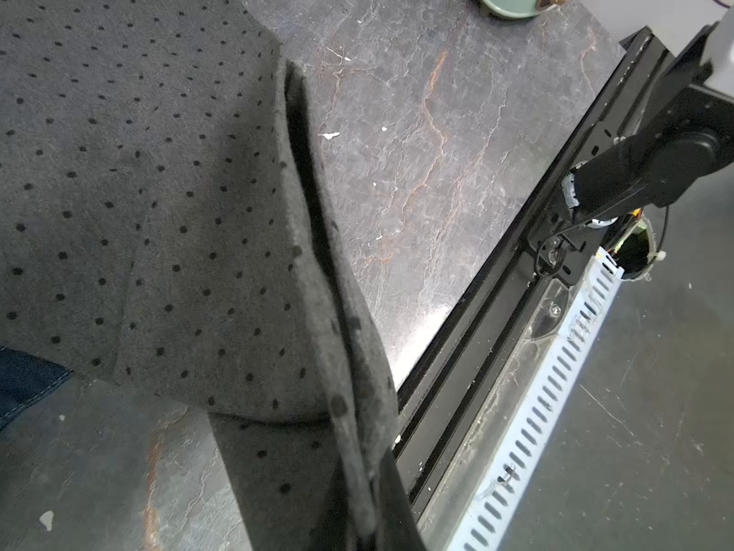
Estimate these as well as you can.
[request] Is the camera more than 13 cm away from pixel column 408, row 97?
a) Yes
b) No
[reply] a
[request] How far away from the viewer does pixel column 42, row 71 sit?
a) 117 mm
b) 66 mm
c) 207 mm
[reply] c
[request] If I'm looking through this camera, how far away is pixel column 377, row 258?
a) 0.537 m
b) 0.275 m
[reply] b
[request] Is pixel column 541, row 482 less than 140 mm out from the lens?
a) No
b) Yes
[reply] a
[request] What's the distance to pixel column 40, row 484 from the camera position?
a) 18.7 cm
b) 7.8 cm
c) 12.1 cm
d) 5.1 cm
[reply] a
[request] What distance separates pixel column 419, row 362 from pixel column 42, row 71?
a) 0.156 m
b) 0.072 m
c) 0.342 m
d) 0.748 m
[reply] c
